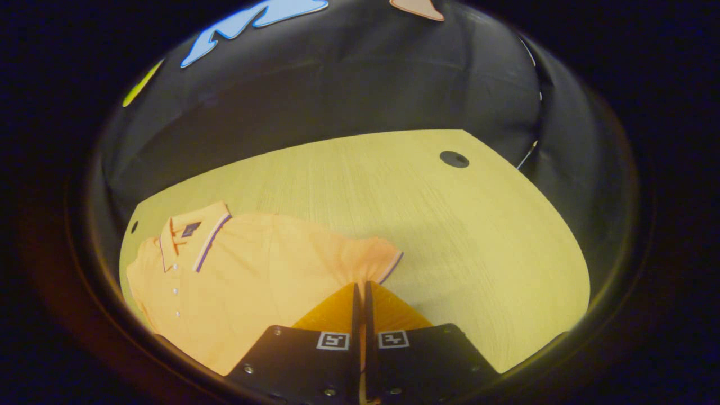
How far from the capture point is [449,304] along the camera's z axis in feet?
0.365

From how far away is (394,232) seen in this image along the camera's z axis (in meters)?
0.166

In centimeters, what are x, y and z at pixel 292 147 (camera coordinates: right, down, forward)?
(-13.8, -13.8, 32.7)

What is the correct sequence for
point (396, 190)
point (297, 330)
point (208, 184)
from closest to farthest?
point (297, 330) < point (396, 190) < point (208, 184)

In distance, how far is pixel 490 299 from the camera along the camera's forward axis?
0.105 meters

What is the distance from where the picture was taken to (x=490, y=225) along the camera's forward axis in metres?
0.158

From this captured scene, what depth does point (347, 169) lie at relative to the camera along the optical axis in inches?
9.73

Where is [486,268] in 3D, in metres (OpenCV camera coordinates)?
(0.115, 0.063, 0.127)

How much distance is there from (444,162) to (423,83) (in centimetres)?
21.5

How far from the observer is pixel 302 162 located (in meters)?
0.276

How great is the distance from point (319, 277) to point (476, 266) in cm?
14.4

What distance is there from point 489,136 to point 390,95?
11.70 inches

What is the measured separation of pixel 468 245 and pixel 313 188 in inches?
7.64

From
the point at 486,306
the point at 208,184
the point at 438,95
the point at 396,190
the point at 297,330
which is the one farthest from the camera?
the point at 438,95

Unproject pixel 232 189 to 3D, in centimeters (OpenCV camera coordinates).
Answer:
(-21.4, -3.4, 24.3)

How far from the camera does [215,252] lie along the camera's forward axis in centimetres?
16.7

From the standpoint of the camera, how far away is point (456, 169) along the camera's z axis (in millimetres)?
229

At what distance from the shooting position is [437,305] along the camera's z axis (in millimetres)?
112

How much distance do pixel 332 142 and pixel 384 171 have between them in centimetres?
14.9

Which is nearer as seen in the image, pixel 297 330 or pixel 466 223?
pixel 297 330

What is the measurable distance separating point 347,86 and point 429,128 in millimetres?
213

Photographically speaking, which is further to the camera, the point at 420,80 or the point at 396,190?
the point at 420,80

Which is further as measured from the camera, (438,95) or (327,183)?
(438,95)
